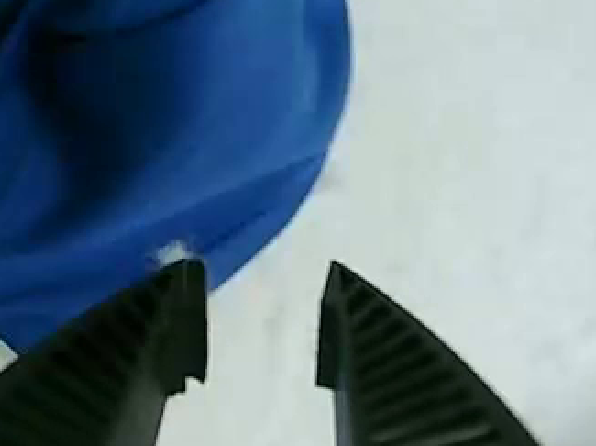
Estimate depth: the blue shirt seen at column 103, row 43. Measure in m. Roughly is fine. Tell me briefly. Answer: About 0.20 m from the camera.
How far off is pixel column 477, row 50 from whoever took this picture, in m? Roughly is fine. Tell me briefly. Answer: That's 0.27 m.
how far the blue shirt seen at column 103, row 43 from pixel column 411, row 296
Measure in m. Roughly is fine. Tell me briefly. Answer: Roughly 0.12 m in a straight line.
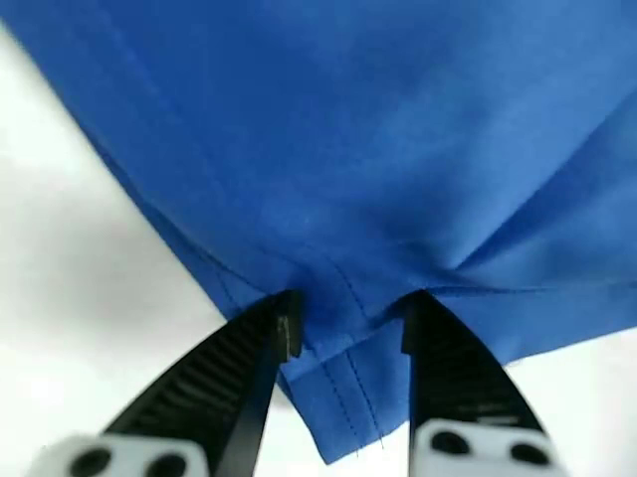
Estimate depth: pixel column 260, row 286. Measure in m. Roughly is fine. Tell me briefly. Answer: About 0.13 m from the camera.
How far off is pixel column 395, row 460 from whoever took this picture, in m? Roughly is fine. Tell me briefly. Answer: That's 0.16 m.
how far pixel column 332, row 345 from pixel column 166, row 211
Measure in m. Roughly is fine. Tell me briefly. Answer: Roughly 0.06 m in a straight line.
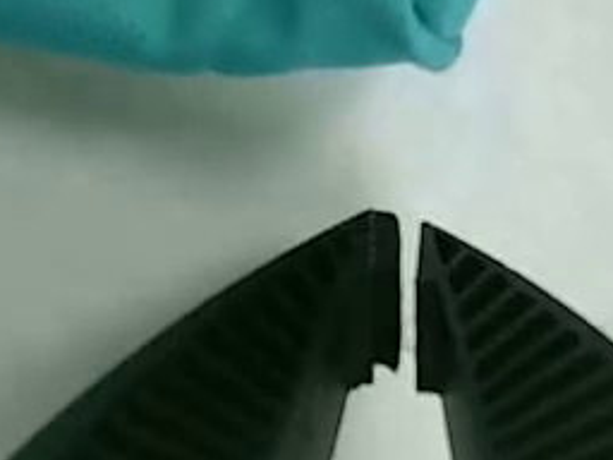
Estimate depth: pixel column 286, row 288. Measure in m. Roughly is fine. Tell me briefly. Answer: About 0.12 m from the camera.
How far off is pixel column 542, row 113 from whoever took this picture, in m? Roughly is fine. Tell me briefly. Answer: That's 0.14 m.
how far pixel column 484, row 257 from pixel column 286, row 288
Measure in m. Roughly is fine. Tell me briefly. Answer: Roughly 0.02 m in a straight line.
